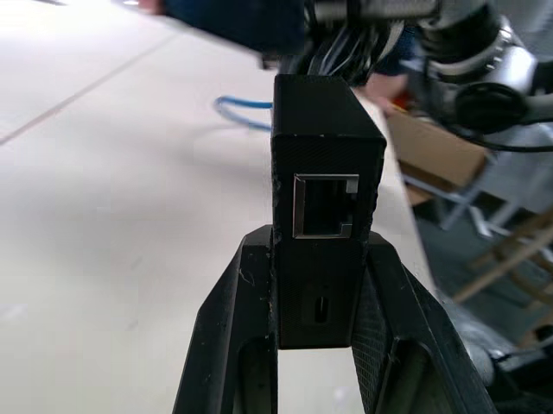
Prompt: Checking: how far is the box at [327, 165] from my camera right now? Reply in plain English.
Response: Roughly 2.7in.

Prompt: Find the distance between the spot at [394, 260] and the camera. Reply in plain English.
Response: Close to 3.0in.

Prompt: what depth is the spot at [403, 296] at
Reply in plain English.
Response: Roughly 2.7in from the viewpoint.

